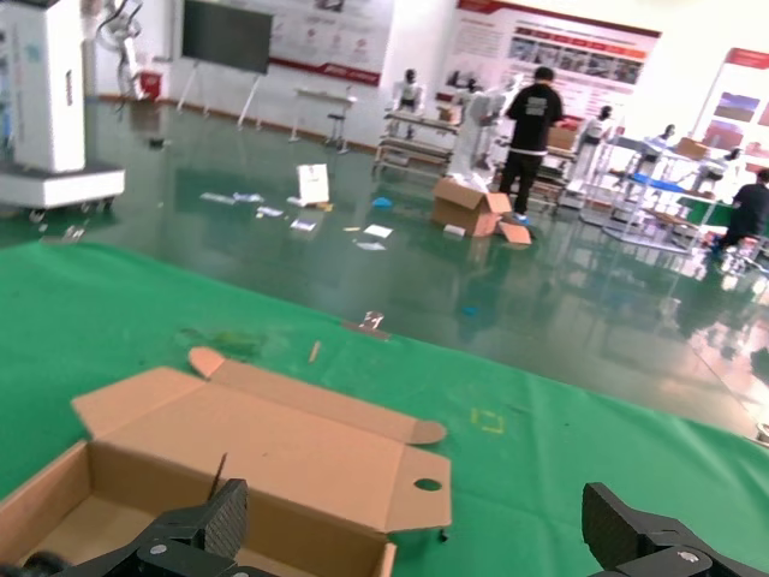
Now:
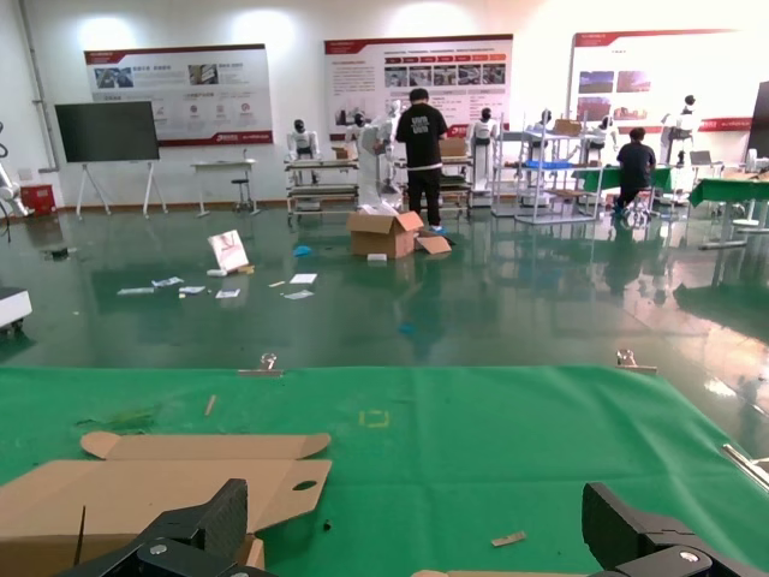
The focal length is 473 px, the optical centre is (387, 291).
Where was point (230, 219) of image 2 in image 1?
[316, 151]
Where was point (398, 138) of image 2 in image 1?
[509, 115]
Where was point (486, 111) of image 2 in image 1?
[606, 109]
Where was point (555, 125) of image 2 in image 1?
[679, 143]
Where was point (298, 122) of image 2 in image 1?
[410, 71]
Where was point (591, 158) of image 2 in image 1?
[705, 187]
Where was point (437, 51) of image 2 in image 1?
[574, 32]
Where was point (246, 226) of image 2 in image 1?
[330, 163]
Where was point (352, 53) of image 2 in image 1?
[484, 13]
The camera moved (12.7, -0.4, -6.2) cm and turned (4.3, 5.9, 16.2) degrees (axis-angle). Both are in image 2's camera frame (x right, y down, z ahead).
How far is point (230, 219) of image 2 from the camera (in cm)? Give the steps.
Same point in image 1: (316, 151)
Lens distortion: small
Corrected for the turn = (316, 151) rotated by (-4.3, -5.9, -16.2) degrees = (236, 218)
Parallax in x = 236 - 230 = 6 px, too small to triangulate
Depth by eye ≈ 708.3 cm
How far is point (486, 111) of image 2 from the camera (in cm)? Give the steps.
Same point in image 1: (606, 109)
Lens distortion: small
Corrected for the turn = (606, 109) rotated by (-4.3, -5.9, -16.2) degrees = (495, 110)
Parallax in x = 495 - 486 = 9 px, too small to triangulate
Depth by eye ≈ 696.9 cm
